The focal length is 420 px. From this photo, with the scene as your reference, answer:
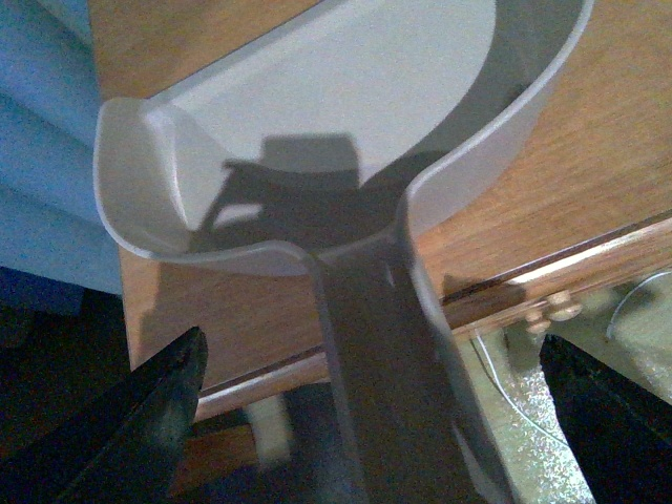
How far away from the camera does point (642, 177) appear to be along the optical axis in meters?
0.16

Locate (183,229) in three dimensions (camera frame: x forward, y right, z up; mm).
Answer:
(218, -79, 14)

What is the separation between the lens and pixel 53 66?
38.1 centimetres

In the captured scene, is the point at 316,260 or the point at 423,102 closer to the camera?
the point at 316,260

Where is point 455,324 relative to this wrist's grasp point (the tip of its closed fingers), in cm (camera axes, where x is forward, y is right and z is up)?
(7.1, 4.0, -0.7)

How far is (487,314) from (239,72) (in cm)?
19.0

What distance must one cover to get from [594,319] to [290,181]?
1.864ft

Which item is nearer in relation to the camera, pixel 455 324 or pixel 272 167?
pixel 455 324

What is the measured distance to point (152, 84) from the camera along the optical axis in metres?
0.27

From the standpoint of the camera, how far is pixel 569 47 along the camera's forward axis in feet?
0.37

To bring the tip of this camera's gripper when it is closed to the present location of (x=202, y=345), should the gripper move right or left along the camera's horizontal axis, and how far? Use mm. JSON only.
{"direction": "left", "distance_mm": 40}

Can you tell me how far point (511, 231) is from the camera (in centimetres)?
16.7

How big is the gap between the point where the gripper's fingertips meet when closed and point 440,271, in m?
0.08

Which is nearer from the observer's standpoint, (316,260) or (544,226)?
(316,260)

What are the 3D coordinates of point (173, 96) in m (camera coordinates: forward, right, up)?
(0.253, -0.098, 0.098)

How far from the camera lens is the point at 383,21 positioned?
0.22m

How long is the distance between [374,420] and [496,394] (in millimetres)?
588

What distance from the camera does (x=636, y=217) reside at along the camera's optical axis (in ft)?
0.51

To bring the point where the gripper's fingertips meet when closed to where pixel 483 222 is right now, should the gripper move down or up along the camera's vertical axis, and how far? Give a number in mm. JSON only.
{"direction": "up", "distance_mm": 36}

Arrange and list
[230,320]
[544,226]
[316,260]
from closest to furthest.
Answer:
[316,260] < [544,226] < [230,320]

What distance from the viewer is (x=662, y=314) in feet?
1.89

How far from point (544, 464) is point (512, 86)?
575 mm

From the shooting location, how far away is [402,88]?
204 millimetres

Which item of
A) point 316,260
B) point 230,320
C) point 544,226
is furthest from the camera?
point 230,320

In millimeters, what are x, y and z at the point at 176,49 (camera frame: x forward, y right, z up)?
(273, -104, 136)

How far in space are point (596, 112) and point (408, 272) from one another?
0.12 metres
